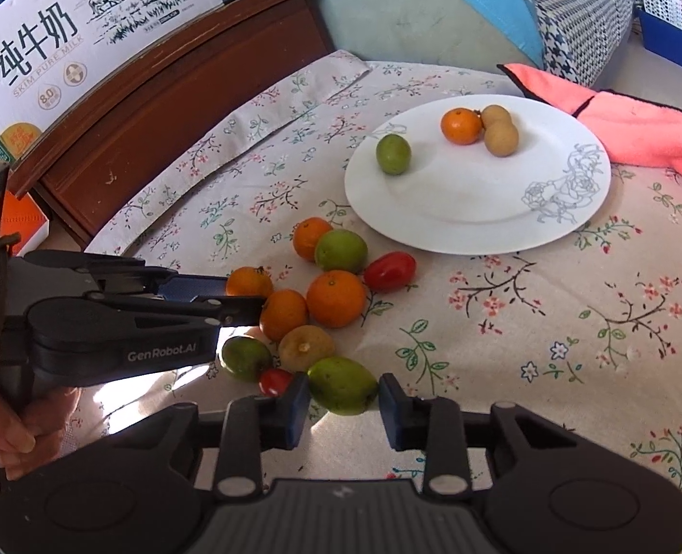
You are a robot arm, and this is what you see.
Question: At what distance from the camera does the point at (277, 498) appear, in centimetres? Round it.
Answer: Around 5 cm.

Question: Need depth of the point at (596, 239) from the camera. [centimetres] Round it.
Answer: Maybe 18 cm.

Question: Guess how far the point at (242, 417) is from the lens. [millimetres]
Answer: The point at (242, 417) sits about 80 mm away.

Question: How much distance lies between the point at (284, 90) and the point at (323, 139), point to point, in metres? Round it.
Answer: Approximately 0.14 m.

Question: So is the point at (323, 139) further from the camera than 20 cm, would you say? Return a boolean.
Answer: True

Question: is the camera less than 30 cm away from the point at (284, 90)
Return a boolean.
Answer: False

